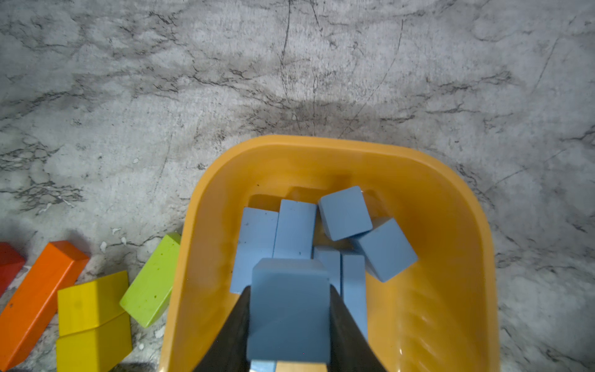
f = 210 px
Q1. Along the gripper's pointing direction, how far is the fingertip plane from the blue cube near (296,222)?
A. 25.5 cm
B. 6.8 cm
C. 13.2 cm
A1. B

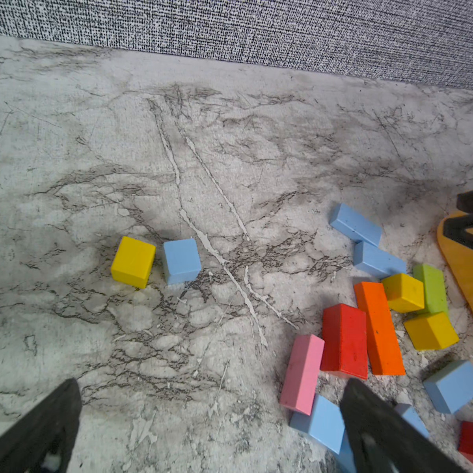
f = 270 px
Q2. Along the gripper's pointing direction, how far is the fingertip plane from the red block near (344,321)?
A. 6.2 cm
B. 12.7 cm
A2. B

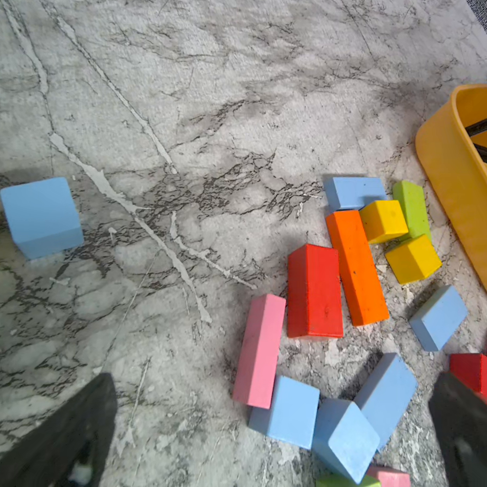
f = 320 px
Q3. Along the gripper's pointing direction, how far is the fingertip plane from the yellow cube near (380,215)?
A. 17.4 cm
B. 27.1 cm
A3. A

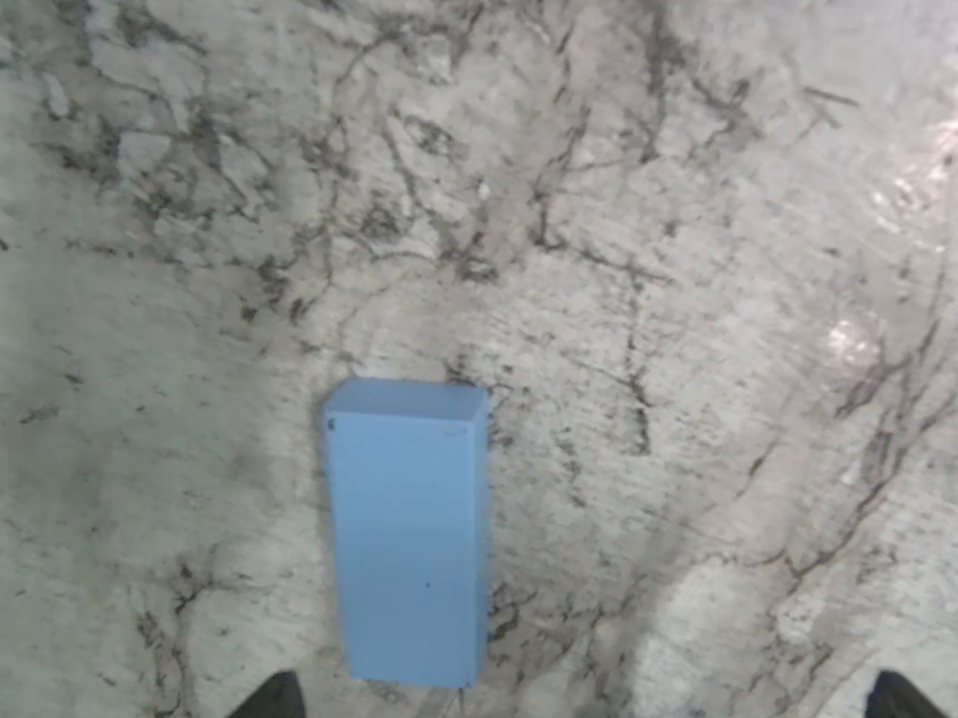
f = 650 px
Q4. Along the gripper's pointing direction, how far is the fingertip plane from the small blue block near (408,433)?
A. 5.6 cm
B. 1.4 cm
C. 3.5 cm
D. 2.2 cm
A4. C

